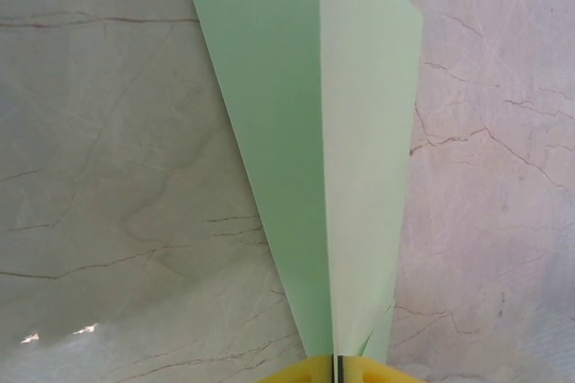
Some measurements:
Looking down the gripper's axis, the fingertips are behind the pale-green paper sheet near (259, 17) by 4.6 centimetres.
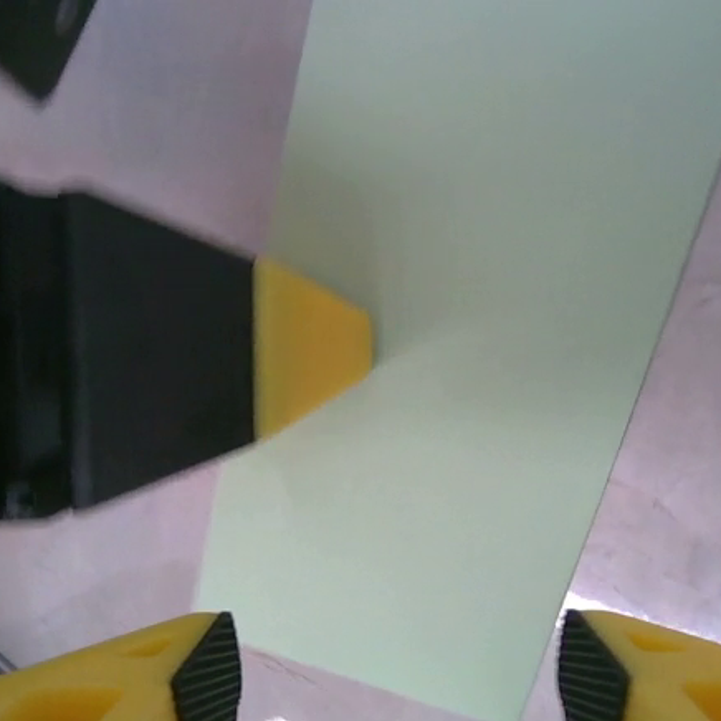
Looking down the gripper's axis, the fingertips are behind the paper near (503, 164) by 10.6 centimetres.
